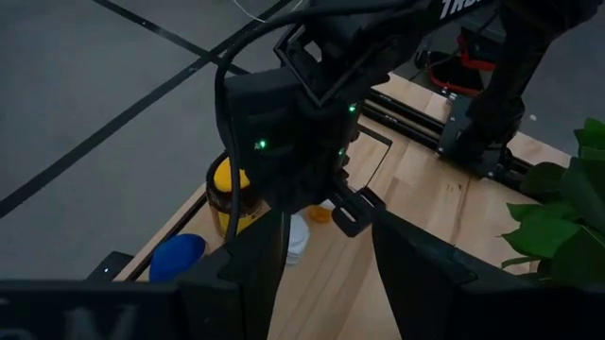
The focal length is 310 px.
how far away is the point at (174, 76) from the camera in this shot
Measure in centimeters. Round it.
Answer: Roughly 186 centimeters from the viewpoint.
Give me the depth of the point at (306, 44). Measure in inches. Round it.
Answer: Roughly 10 inches.
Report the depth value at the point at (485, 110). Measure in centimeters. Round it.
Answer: Roughly 55 centimeters from the viewpoint.
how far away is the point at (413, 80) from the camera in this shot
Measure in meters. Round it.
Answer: Its depth is about 2.13 meters.
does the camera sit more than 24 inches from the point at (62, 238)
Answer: yes
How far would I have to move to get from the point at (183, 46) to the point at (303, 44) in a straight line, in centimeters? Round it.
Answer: approx 208 centimeters
